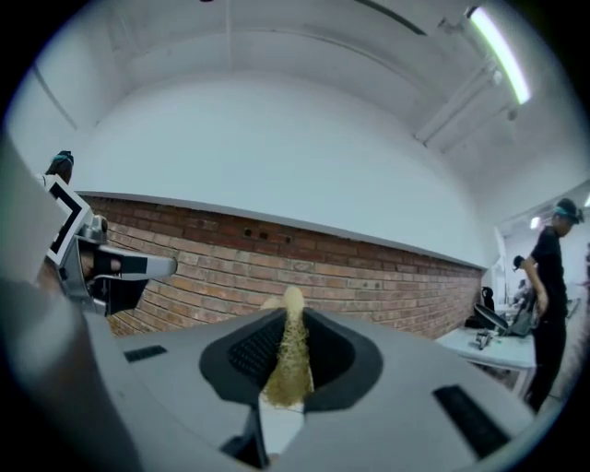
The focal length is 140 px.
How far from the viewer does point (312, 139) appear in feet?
2.281

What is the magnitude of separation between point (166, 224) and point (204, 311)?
47.2cm

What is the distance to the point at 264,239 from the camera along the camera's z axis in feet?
2.119

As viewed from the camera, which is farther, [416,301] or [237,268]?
[416,301]

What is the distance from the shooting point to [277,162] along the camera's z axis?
0.605 meters

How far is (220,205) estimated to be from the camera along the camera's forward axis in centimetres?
50.5

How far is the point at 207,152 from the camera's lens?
0.550 meters

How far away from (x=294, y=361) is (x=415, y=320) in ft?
3.770

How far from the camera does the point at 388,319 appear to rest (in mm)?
672

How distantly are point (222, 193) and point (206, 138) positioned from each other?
0.384 metres

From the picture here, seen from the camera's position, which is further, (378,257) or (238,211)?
(378,257)

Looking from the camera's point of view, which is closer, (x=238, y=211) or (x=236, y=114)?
(x=238, y=211)

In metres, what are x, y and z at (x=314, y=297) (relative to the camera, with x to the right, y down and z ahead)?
(0.088, 0.281, 0.627)

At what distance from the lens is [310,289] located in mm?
632

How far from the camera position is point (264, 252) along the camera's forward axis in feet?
2.074

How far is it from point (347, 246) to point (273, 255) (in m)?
0.392

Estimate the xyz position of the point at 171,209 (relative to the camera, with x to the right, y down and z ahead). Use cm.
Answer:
(-65.8, -14.9, 57.9)
